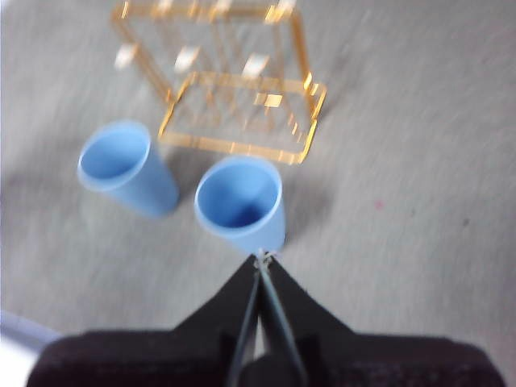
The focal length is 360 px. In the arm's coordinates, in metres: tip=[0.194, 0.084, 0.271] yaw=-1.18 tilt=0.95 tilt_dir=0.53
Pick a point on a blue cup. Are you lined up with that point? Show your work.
Blue cup: at (121, 165)
Going straight down, the gripper lands at: (313, 363)
Gap right in the picture ≈ -0.218 m
Gap up in the picture ≈ 0.221 m
Picture right, in the arm's axes = (cos(yaw), sin(yaw)) = (cos(-1.18), sin(-1.18)) = (0.381, -0.925)
Picture up, in the arm's axes = (-sin(yaw), cos(yaw)) = (0.925, 0.381)
Move = gap right × picture right + gap up × picture up = -0.218 × (0.381, -0.925) + 0.221 × (0.925, 0.381) = (0.121, 0.286) m
New position = tip + move = (0.194, 0.084) + (0.121, 0.286) = (0.315, 0.370) m
Length of the move = √(0.121² + 0.286²) = 0.311 m
Lined up (within 0.02 m)? 0.311 ≥ 0.02, so no
